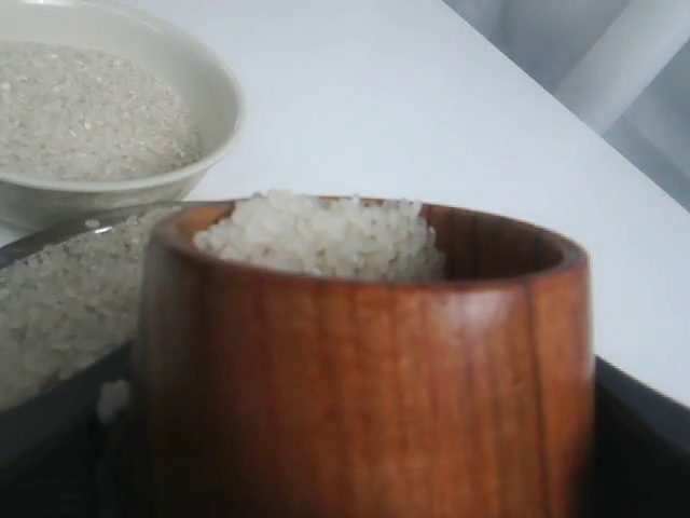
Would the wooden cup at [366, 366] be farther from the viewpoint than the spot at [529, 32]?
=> No
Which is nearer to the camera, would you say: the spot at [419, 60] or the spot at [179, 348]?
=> The spot at [179, 348]
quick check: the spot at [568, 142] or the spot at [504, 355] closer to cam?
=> The spot at [504, 355]
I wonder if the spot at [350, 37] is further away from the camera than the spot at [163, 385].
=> Yes
